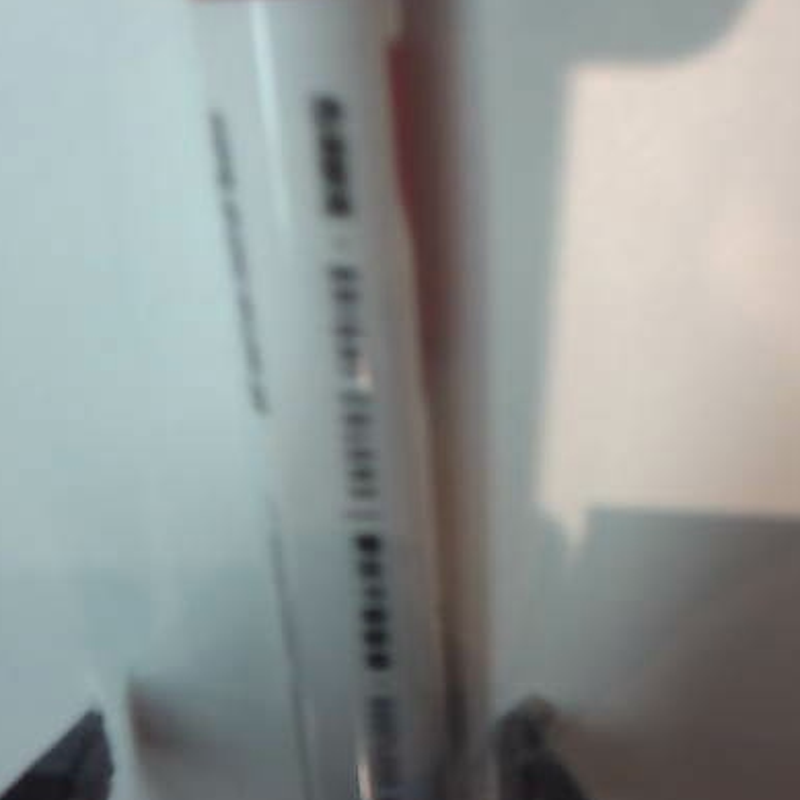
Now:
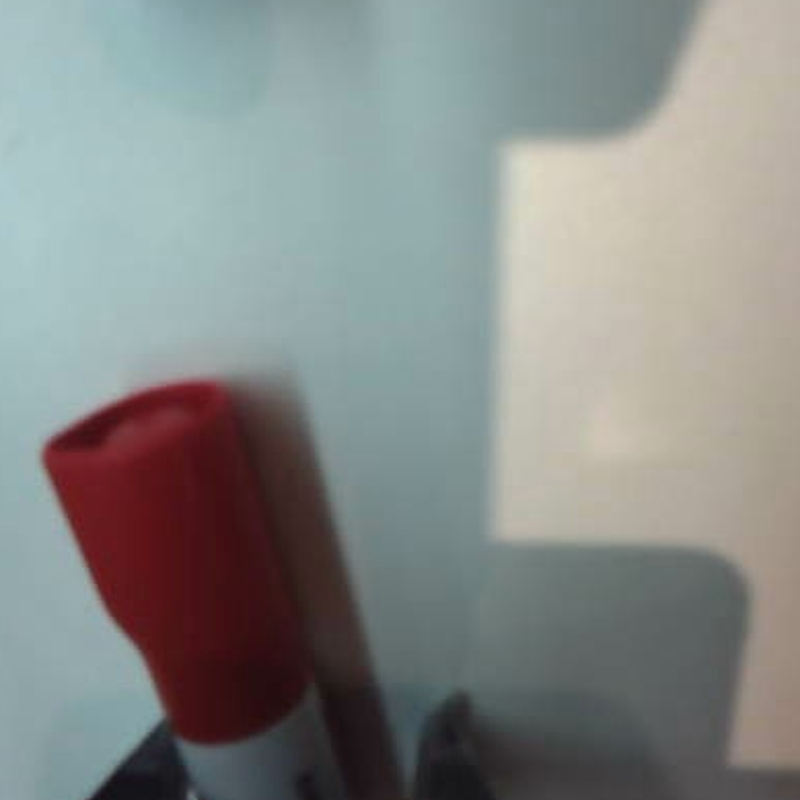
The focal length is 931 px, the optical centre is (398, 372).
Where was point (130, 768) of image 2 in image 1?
on the gripper
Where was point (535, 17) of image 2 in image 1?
out of view
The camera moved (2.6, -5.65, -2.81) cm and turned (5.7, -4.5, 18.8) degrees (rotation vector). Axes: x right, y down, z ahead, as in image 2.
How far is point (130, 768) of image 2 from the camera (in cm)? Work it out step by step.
Same point in image 1: it moves with the camera, so can't triangulate
Depth ≈ 8.5 cm
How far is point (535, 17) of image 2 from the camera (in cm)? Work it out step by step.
Same point in image 1: out of view, so can't triangulate
Depth ≈ 7.5 cm
